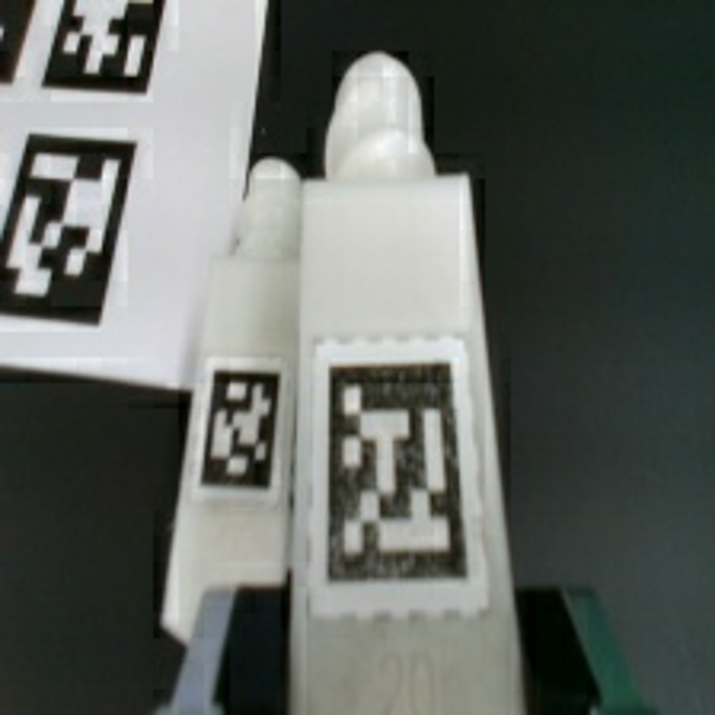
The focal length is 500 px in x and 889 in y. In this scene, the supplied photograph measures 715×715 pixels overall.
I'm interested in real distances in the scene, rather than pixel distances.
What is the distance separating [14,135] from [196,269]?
0.091 meters

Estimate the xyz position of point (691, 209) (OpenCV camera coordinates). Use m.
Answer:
(0.125, -0.031, 0.193)

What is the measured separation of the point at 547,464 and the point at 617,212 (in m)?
0.067

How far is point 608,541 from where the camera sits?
16.2 centimetres

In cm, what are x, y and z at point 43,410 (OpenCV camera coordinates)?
(-11.3, 1.2, 18.0)

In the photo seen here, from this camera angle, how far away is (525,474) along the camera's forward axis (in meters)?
0.168

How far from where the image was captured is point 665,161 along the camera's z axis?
0.198 metres

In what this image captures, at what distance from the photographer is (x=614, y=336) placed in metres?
0.180

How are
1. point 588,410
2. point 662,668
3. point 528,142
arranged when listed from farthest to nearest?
point 528,142
point 588,410
point 662,668

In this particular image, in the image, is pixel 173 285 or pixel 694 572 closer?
pixel 694 572

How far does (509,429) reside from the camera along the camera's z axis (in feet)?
0.566

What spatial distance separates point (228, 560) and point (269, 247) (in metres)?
0.059

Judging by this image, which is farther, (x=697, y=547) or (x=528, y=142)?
(x=528, y=142)

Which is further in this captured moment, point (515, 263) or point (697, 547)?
point (515, 263)

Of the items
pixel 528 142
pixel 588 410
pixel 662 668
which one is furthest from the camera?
pixel 528 142

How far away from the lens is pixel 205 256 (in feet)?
0.631

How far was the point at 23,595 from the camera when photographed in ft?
0.536

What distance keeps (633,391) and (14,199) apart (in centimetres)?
23.8

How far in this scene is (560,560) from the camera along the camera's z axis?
161 millimetres

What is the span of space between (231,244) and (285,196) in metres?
0.032

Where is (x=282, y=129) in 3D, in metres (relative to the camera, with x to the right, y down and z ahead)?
(-0.033, -0.052, 0.208)

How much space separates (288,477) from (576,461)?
96 millimetres

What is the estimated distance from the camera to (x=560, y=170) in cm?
19.9
